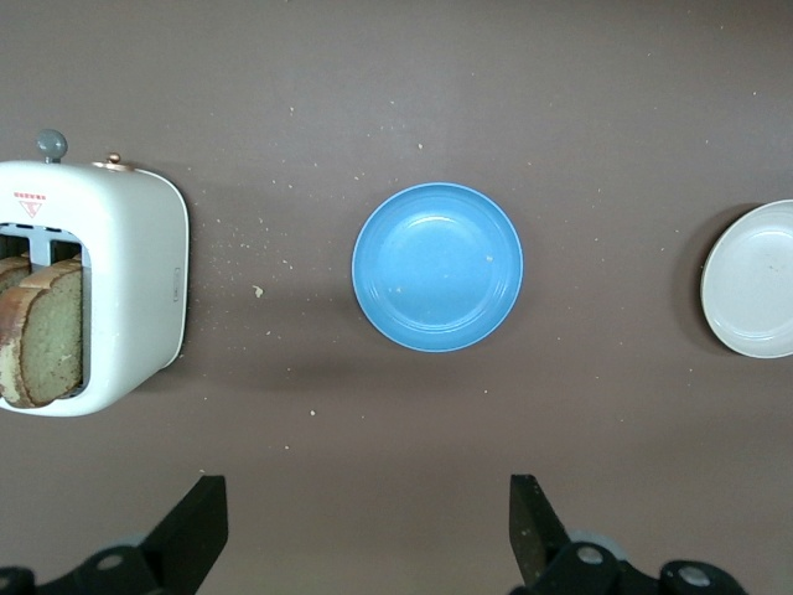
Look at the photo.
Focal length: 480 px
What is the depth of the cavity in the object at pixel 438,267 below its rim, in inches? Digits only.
0.6
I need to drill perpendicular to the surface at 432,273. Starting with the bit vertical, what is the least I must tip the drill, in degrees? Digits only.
1
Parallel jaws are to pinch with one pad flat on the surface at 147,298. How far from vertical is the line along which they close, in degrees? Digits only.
89
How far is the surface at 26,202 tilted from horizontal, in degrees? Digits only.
3
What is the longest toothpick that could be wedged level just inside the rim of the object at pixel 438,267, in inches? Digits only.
7.3
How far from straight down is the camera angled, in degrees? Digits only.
12
